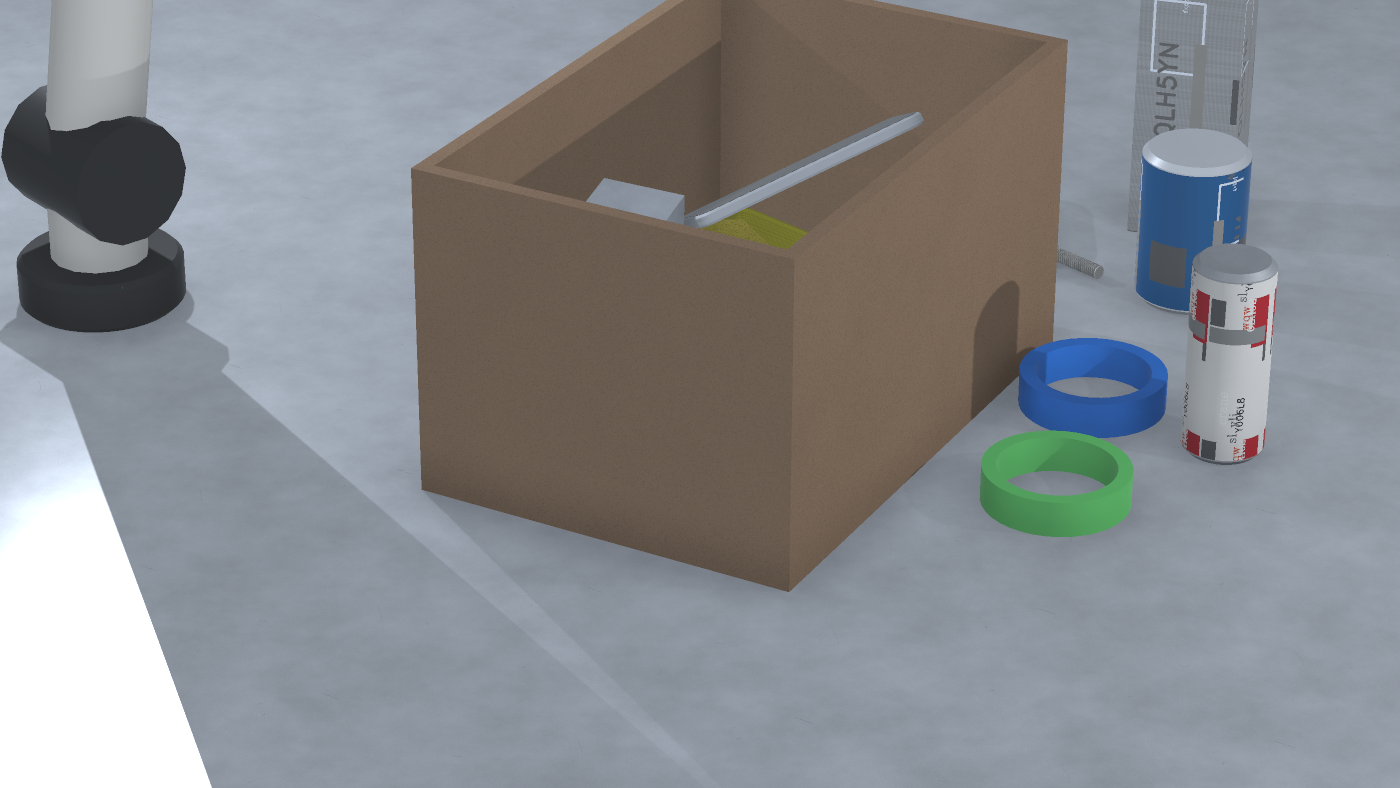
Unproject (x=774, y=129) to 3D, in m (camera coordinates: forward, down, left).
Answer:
(2.673, -0.180, -0.051)

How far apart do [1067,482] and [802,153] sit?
1.103ft

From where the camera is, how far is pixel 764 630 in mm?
2309

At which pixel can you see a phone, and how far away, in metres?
(802, 170), 2.442 metres

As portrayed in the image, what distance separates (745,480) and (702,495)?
1.34 inches

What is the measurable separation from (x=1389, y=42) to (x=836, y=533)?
938mm

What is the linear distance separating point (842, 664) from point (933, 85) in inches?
19.19

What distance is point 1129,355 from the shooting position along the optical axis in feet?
8.470

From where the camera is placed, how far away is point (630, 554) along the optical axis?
2.389 meters

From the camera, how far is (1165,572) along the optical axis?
237.2 centimetres

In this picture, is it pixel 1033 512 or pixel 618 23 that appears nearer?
pixel 1033 512

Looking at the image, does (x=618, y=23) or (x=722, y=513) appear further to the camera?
(x=618, y=23)

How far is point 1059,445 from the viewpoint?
247.6 centimetres

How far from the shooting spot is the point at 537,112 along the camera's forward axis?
8.075 feet

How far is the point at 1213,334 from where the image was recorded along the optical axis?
2.450 meters

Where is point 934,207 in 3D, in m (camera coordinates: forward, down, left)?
(2.412, -0.114, -0.144)

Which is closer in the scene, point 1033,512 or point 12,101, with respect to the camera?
point 1033,512

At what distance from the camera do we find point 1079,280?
273.2 cm
